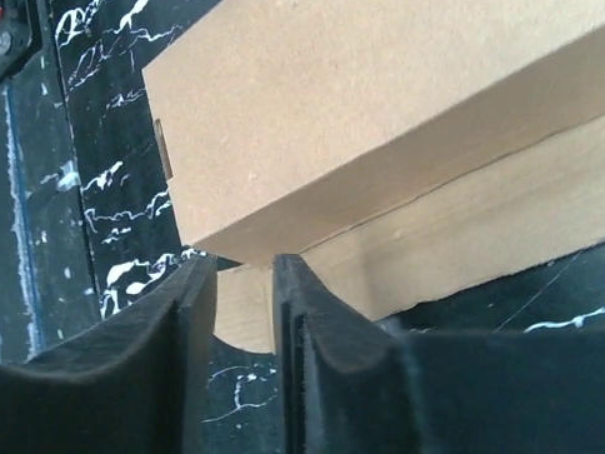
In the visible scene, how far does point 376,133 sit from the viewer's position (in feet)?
0.525

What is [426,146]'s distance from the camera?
167 mm

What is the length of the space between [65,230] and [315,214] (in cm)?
22.1

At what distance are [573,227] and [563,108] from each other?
0.136 ft

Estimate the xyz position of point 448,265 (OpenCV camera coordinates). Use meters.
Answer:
(0.057, 0.015, 0.197)

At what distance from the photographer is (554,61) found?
13.9cm

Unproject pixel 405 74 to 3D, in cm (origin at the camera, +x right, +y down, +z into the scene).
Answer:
(3.2, -4.8, 15.6)

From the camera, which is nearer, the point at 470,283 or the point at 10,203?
the point at 470,283

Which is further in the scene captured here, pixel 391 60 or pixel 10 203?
pixel 10 203

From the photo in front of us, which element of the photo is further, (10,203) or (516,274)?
(10,203)

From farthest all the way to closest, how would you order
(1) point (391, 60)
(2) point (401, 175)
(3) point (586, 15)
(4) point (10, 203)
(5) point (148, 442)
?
(4) point (10, 203) → (2) point (401, 175) → (1) point (391, 60) → (3) point (586, 15) → (5) point (148, 442)

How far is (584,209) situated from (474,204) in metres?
0.036

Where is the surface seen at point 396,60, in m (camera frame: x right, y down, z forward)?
(0.030, -0.053, 0.158)

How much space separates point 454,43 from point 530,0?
22 mm

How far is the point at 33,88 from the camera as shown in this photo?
37.9 centimetres

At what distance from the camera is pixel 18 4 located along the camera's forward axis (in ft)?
1.274

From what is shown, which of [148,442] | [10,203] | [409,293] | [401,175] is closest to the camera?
[148,442]

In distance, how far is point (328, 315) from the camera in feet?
0.308

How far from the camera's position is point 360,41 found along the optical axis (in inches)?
6.51

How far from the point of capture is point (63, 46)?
0.354 m

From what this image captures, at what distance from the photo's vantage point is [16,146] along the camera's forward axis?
14.94 inches

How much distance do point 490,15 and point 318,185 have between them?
0.245ft

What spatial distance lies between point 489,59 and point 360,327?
3.77 inches
